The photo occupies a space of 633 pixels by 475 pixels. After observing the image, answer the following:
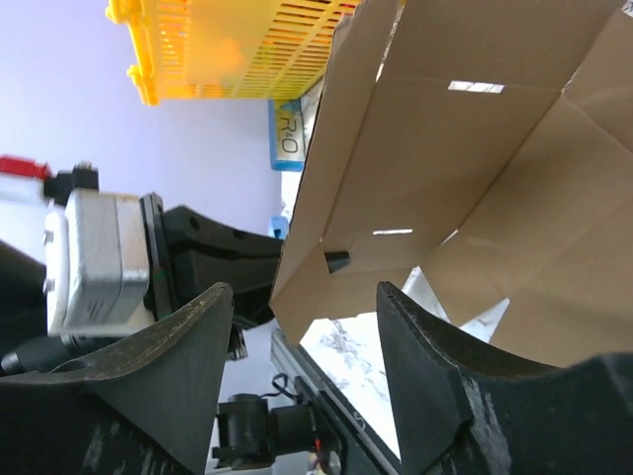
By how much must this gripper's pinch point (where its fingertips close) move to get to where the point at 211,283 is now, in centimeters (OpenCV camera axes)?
(-4.7, 0.2, 4.2)

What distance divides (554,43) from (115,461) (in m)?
0.220

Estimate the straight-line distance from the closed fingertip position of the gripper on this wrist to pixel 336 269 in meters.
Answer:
0.116

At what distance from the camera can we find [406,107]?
0.178 metres

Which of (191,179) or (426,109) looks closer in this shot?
(426,109)

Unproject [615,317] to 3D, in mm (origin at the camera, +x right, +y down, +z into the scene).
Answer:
(136, 36, 176)

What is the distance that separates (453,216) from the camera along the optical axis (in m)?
0.263

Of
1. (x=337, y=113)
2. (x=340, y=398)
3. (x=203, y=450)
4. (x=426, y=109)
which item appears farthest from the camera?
(x=340, y=398)

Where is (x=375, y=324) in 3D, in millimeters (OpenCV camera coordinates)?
(58, 87, 402)

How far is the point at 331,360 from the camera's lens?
51.6cm

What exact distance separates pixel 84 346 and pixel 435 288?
23.8 cm

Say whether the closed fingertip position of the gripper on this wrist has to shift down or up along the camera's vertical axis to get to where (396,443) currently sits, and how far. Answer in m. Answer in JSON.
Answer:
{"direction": "down", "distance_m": 0.172}

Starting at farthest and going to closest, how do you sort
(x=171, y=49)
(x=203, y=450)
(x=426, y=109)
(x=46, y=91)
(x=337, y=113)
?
1. (x=46, y=91)
2. (x=171, y=49)
3. (x=426, y=109)
4. (x=337, y=113)
5. (x=203, y=450)

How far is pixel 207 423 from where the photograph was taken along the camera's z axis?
11.2 cm

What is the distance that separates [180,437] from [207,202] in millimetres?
695

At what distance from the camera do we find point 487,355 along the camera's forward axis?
0.251 feet

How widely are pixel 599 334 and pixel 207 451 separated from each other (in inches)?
7.16

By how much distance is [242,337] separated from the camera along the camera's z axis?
257 mm

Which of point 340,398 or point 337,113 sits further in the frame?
point 340,398

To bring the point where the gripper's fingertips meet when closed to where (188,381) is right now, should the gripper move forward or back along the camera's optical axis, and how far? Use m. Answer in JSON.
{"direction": "back", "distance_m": 0.053}

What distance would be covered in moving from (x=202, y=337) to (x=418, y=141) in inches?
5.69

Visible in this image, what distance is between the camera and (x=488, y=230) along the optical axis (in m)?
0.250

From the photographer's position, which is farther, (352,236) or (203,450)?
(352,236)

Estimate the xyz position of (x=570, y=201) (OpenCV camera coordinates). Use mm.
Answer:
(129, -20, 198)

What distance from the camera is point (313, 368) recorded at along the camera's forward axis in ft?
1.929

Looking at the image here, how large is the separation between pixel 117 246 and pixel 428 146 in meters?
0.153

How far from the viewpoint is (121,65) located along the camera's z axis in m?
0.677
